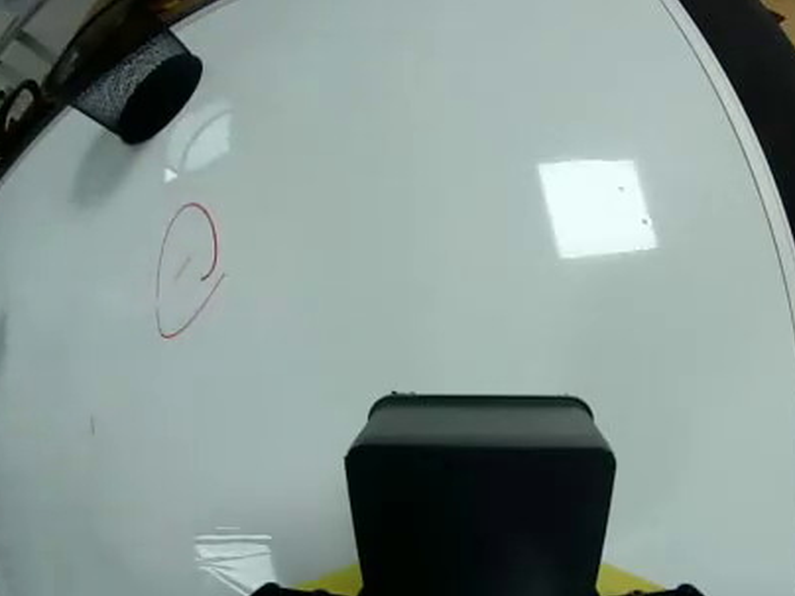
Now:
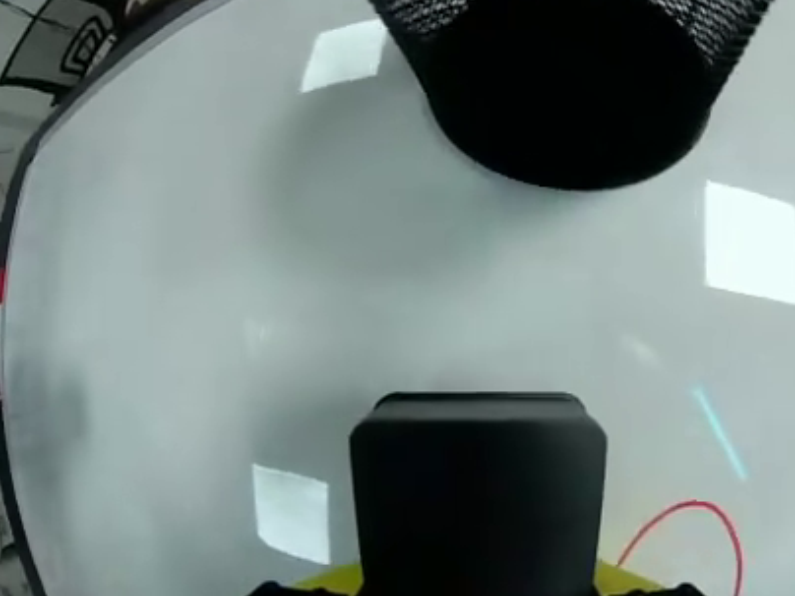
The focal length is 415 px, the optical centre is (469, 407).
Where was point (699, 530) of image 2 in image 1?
[188, 216]
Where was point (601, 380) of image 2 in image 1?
[153, 187]
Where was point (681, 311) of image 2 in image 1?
[177, 152]
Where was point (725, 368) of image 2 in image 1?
[191, 158]
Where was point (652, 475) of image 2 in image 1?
[168, 206]
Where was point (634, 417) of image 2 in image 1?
[162, 192]
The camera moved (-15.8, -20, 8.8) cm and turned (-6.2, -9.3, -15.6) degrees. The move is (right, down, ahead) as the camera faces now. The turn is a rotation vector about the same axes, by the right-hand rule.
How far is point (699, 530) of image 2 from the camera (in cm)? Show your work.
Same point in image 1: (188, 216)
Lens distortion: too large to triangulate
Estimated depth ~ 9.8 cm
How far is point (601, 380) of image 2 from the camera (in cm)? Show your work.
Same point in image 1: (153, 187)
Lens distortion: too large to triangulate
Estimated depth ~ 9.9 cm
